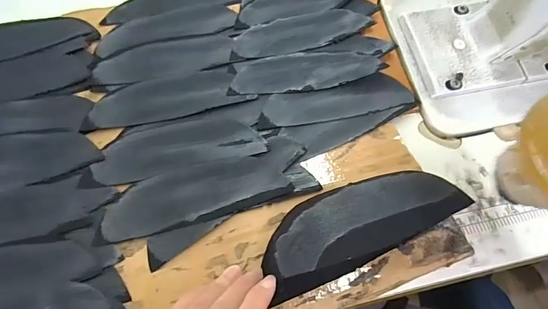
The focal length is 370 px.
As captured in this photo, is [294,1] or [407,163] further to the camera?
[294,1]

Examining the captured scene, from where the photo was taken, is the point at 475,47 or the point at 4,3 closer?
the point at 475,47

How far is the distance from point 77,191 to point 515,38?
400mm

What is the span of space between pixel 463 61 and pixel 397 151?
0.12 m

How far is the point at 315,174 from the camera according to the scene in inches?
12.32

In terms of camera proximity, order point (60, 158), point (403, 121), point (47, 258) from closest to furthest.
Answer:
1. point (47, 258)
2. point (60, 158)
3. point (403, 121)

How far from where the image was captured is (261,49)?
0.37 metres

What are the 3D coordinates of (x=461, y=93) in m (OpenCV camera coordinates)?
(0.182, -0.059, 0.350)

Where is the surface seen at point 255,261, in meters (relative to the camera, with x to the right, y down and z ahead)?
(-0.013, 0.080, 0.279)

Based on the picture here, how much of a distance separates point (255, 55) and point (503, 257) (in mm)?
282

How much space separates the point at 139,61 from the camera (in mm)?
364

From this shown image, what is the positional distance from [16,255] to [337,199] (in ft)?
0.77

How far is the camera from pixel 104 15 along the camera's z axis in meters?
0.40

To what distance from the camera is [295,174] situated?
0.31m

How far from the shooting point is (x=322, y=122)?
0.34 meters

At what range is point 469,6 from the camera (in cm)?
38.3

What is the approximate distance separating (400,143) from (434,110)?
55 mm

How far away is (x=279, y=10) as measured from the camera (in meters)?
0.39

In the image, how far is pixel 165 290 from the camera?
26.9 cm

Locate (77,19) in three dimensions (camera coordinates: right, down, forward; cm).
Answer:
(-20.4, -14.1, 38.9)

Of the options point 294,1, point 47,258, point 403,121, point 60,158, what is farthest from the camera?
point 294,1

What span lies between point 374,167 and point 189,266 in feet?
0.56

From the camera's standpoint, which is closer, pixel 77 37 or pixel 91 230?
pixel 91 230
